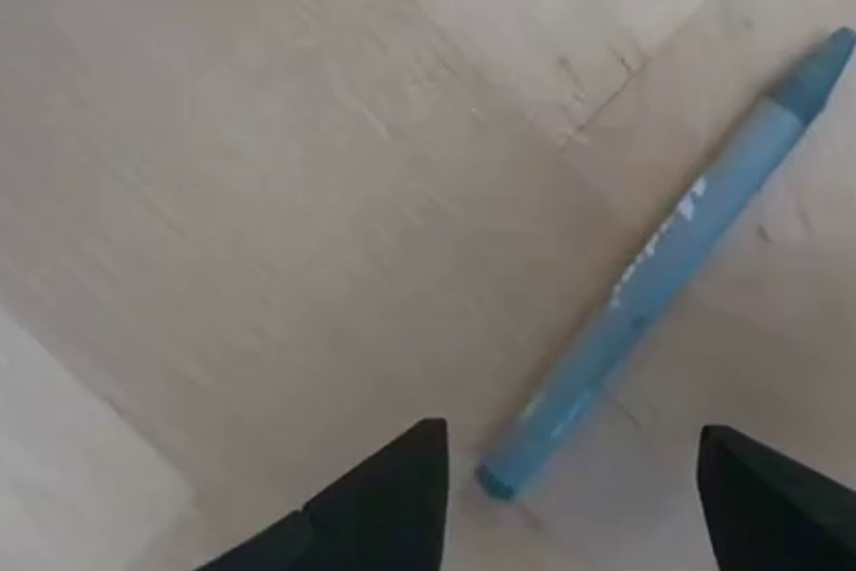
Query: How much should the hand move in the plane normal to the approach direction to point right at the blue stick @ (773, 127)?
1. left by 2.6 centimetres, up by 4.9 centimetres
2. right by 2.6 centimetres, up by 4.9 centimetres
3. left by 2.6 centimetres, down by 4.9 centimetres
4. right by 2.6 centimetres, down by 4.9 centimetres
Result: 2
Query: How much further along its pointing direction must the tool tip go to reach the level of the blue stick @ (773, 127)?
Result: 0.5 centimetres
